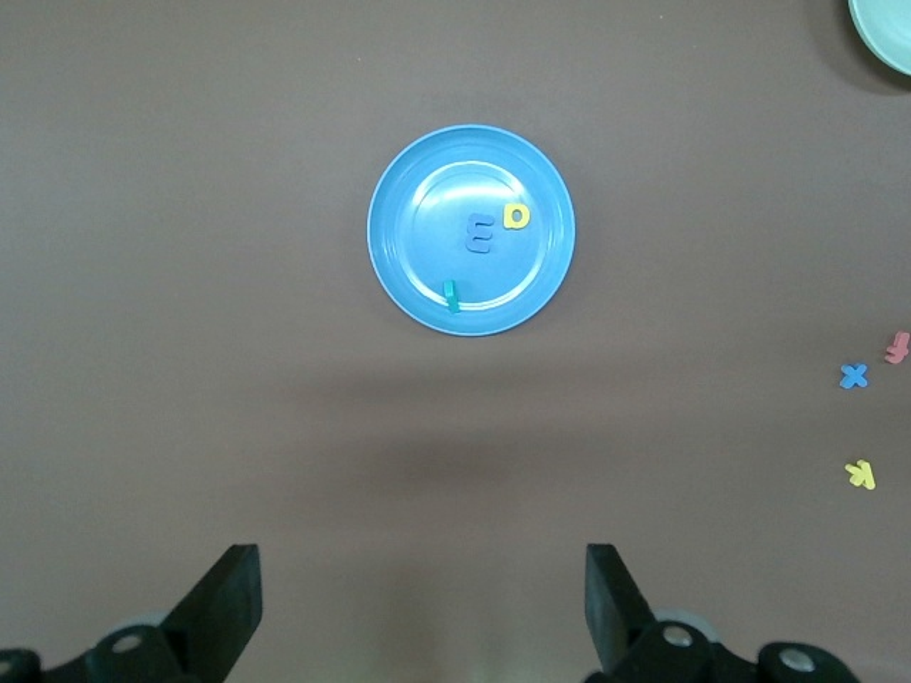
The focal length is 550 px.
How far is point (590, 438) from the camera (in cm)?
58.9
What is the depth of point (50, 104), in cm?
52.7
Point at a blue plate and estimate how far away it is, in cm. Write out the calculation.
Location: (470, 219)
Edges: (471, 125), (471, 335)
Apparent span = 335 − 125 = 210 px
Actual span ≈ 19.7 cm
Depth = focal length × actual span / apparent span = 550 × 19.7 / 210 = 51.6 cm
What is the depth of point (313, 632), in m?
0.638
